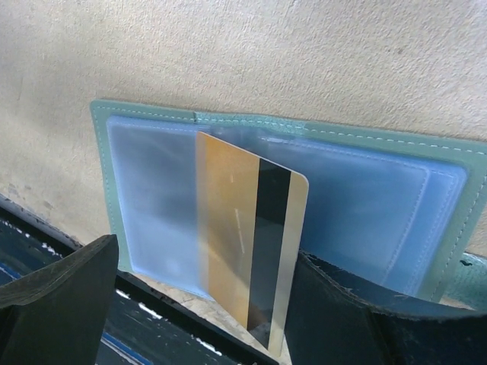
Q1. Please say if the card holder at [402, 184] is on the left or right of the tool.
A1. right

